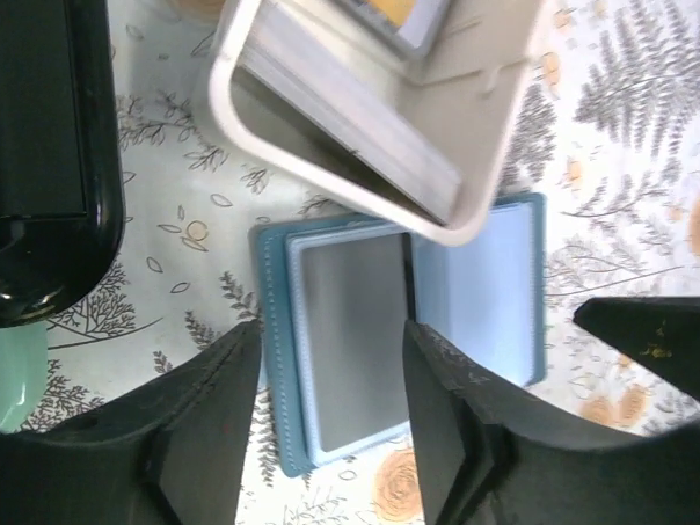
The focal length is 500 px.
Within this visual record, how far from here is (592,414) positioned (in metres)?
0.315

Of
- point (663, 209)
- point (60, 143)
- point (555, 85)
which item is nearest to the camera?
point (60, 143)

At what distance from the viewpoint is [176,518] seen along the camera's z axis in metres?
0.068

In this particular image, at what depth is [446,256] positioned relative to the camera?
227 millimetres

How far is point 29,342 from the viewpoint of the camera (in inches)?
5.46

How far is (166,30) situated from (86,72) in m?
0.069

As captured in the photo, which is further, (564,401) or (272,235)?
(564,401)

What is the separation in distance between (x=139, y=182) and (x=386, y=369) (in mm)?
124

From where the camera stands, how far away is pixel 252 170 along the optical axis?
18.9 cm

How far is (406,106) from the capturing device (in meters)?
0.214

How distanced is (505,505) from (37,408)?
6.27 inches

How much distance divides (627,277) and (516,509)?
12.05 inches

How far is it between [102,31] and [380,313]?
0.141 m

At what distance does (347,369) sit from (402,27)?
0.138 m

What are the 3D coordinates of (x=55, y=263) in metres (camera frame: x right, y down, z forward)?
(-0.067, 0.000, 0.111)

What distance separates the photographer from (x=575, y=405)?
305 millimetres

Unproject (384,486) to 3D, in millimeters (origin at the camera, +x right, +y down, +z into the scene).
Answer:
(16, 107, 236)

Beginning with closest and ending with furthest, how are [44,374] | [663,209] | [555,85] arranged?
[44,374], [555,85], [663,209]

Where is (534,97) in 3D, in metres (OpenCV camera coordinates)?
(0.096, -0.085, 0.260)

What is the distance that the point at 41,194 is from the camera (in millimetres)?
109

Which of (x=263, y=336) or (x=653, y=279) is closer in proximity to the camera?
(x=263, y=336)

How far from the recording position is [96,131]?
113mm

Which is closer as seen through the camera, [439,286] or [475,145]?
[475,145]
